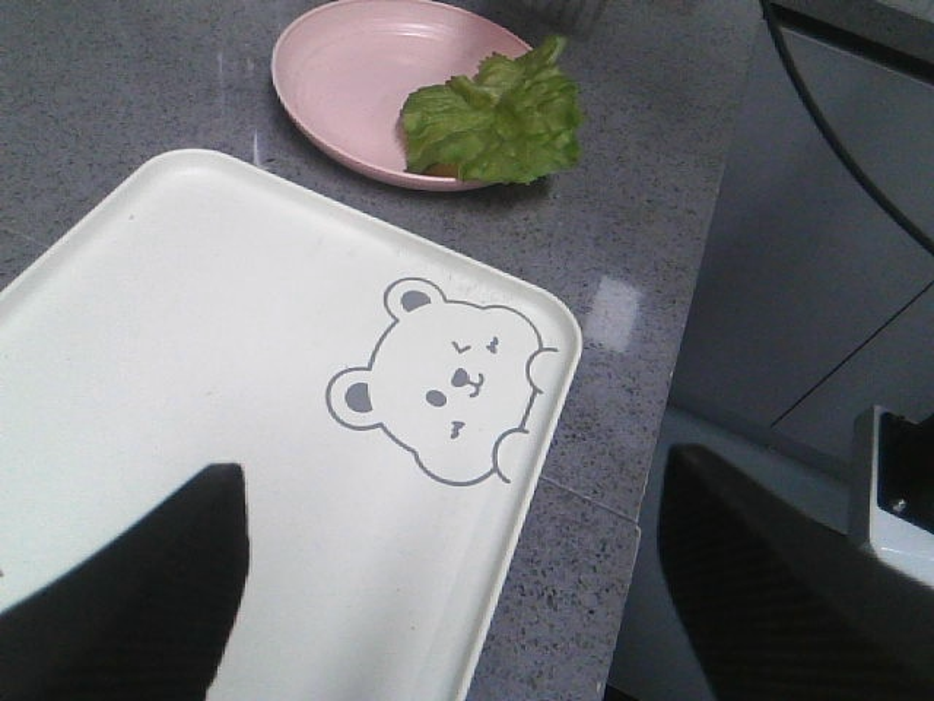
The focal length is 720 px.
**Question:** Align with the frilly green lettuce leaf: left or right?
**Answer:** right

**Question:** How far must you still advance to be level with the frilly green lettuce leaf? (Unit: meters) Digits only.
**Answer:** 0.385

